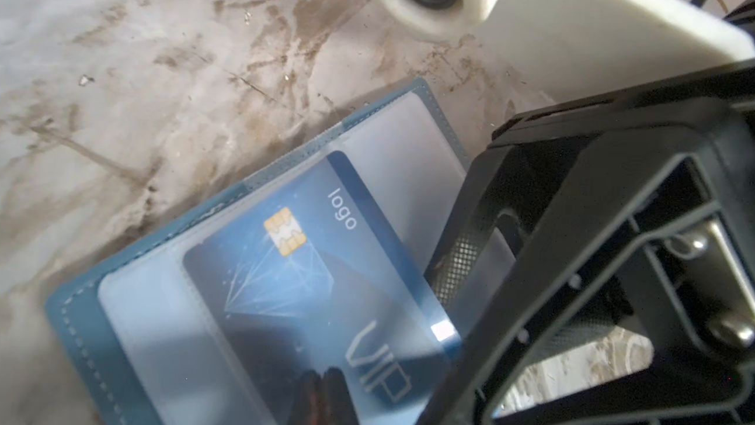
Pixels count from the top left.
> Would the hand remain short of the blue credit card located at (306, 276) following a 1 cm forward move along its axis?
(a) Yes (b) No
a
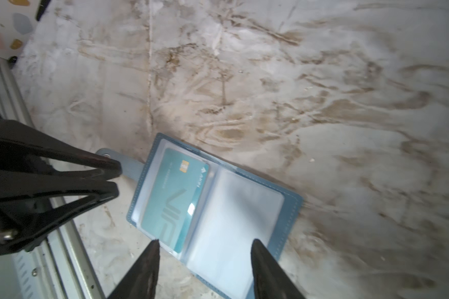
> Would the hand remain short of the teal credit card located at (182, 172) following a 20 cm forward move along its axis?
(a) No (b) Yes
a
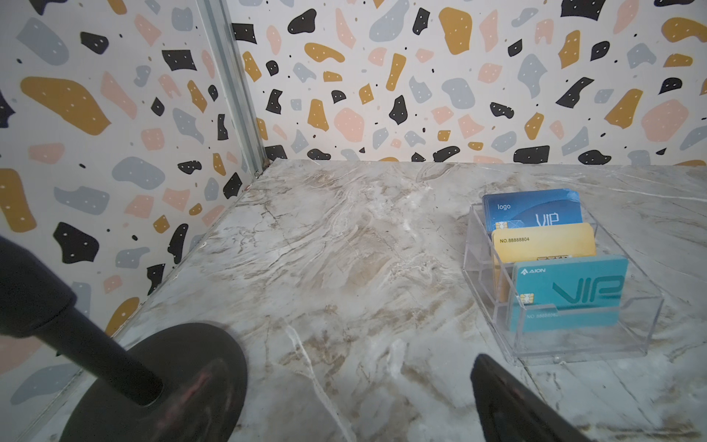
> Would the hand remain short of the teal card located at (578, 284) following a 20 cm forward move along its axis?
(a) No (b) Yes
a
